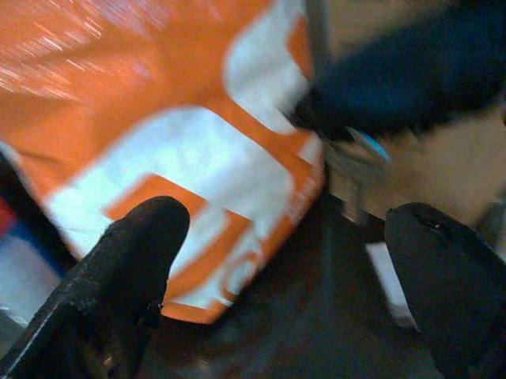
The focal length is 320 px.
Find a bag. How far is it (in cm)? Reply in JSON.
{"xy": [159, 118], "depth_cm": 24.7}
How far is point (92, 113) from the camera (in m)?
0.223
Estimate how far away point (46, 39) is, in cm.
20.2
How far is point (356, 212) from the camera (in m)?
0.430
